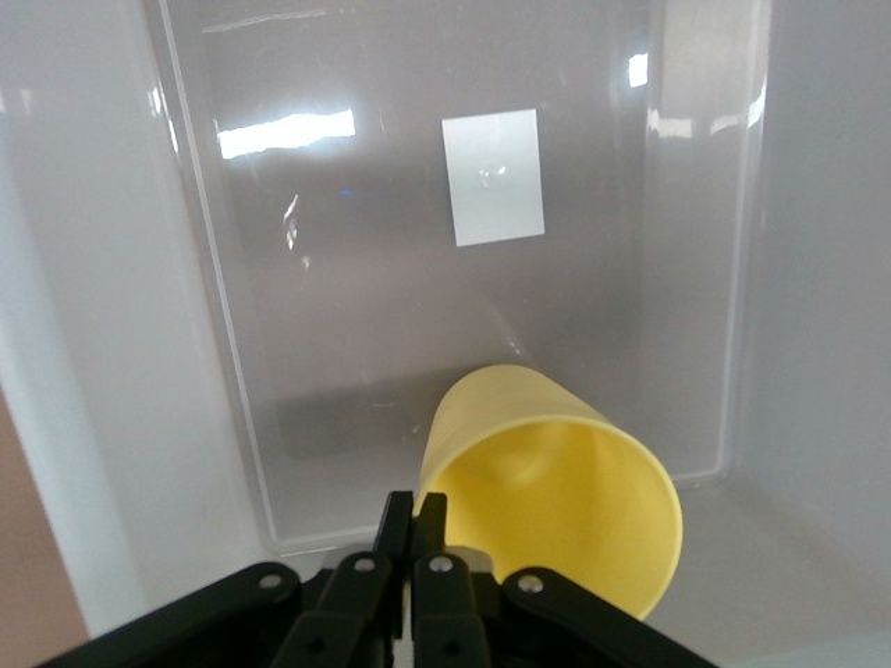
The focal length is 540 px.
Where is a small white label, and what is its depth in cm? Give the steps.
Pixel: (493, 146)
Edges: (488, 114), (503, 240)
Apparent span = sqrt((503 - 488)^2 + (240 - 114)^2) = 127 px
Physical span ≈ 4.6 cm
Distance = focal length * physical span / apparent span = 540 * 4.6 / 127 = 19.6 cm
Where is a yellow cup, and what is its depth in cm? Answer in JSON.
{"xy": [549, 486], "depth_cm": 21.8}
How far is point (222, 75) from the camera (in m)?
0.177
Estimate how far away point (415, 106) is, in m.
0.190
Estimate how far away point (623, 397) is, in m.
0.236
